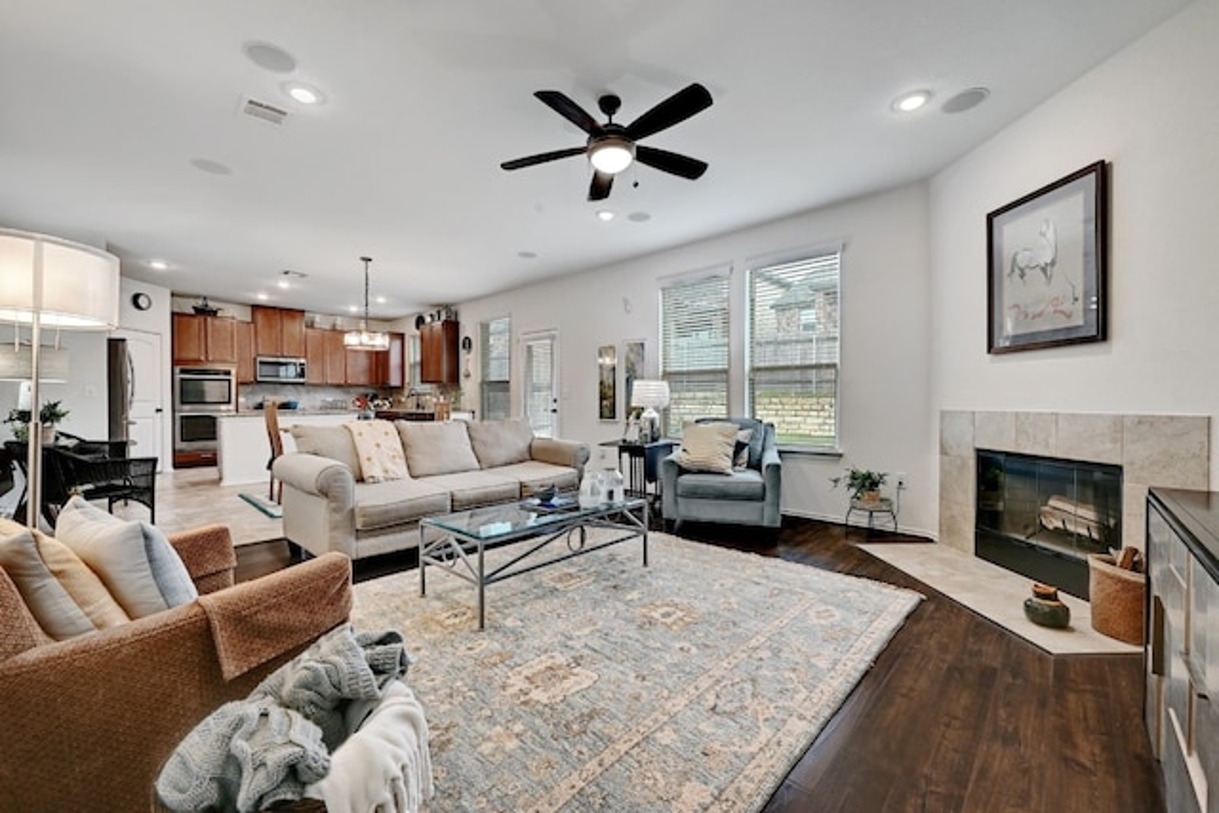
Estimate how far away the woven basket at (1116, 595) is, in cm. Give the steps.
Endpoints: (1114, 558), (1114, 640)
Actual span ≈ 35.7 cm
Span in pixels = 640 − 558 = 82 px
Focal length ≈ 510 px
Distance = focal length × actual span ÷ span in pixels = 510 × 35.7 ÷ 82 = 222.0 cm
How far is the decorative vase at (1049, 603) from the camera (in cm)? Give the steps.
Endpoints: (1022, 608), (1069, 608)
Actual span ≈ 21.8 cm
Span in pixels = 1069 − 1022 = 47 px
Distance = focal length × actual span ÷ span in pixels = 510 × 21.8 ÷ 47 = 236.6 cm
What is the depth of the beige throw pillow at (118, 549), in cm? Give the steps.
Endpoints: (73, 496), (177, 608)
Actual span ≈ 35.6 cm
Span in pixels = √((177 − 73)² + (608 − 496)²) = 153 px
Distance = focal length × actual span ÷ span in pixels = 510 × 35.6 ÷ 153 = 118.7 cm
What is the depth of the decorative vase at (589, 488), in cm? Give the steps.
Endpoints: (591, 470), (589, 508)
Actual span ≈ 23.0 cm
Span in pixels = √((591 − 589)² + (508 − 470)²) = 38 px
Distance = focal length × actual span ÷ span in pixels = 510 × 23.0 ÷ 38 = 308.7 cm
